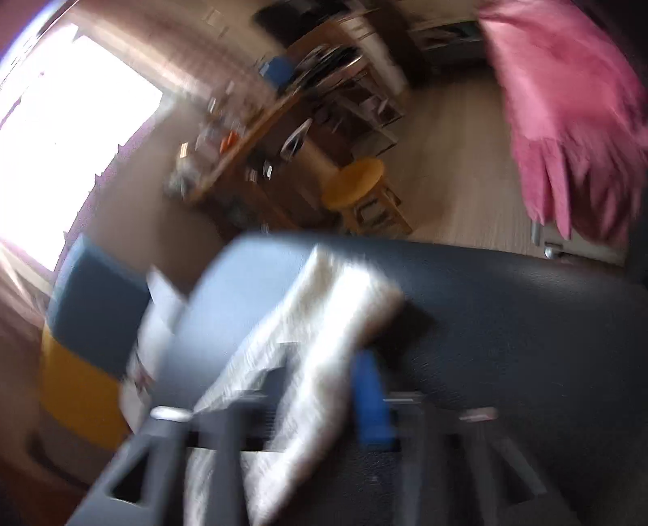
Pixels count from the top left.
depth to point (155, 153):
35 in
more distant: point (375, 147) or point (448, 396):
Point (375, 147)
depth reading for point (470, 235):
27 in
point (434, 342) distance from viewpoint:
5 in
